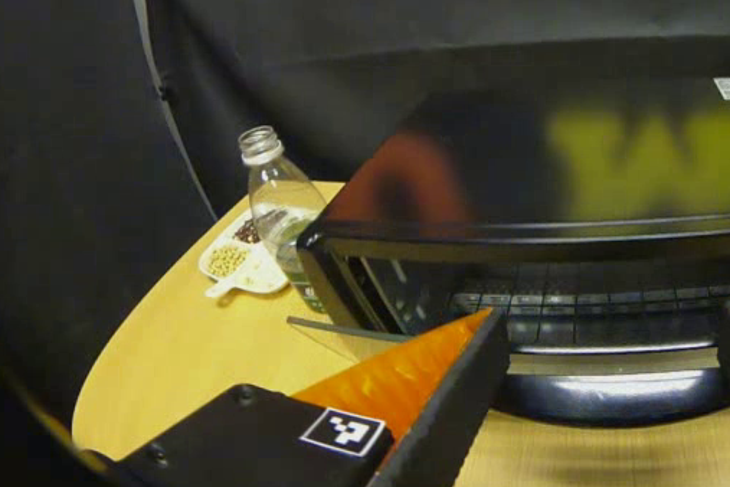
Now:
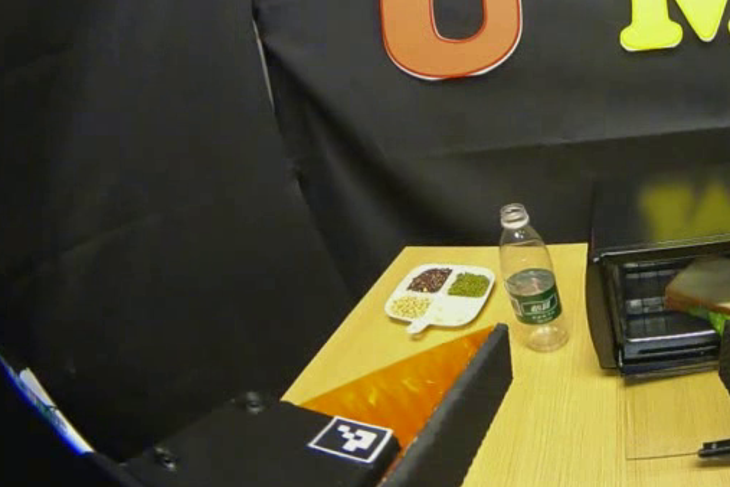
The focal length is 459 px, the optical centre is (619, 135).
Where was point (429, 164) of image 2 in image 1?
[288, 81]
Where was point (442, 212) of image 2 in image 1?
[304, 135]
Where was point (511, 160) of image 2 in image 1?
[383, 70]
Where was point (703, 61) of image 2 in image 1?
out of view
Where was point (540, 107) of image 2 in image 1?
[413, 3]
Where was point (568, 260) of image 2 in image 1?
hidden
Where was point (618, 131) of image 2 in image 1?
[512, 37]
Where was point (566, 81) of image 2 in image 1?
out of view
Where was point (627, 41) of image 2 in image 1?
out of view
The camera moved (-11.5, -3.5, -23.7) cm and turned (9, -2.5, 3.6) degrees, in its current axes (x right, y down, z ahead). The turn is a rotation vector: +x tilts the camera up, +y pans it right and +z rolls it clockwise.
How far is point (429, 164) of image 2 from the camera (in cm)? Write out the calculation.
In image 1: (288, 81)
Lens distortion: too large to triangulate
Depth: about 82.0 cm
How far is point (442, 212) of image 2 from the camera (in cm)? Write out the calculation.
In image 1: (304, 135)
Lens distortion: too large to triangulate
Depth: about 84.8 cm
